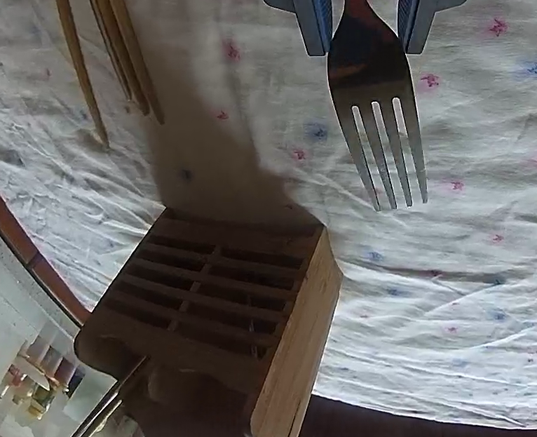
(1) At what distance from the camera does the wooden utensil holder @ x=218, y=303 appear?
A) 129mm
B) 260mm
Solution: B
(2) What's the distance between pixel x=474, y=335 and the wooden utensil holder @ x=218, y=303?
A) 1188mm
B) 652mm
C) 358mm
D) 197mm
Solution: D
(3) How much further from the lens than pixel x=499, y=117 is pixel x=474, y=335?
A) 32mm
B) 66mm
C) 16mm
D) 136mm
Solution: D
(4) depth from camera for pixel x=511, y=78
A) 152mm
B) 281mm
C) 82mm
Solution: A
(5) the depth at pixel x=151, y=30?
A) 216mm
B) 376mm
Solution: A
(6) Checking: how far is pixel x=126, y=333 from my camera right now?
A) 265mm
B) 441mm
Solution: A
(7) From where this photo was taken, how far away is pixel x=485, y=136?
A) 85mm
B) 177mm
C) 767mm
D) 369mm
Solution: B
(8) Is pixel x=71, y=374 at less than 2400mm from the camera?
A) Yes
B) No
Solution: A
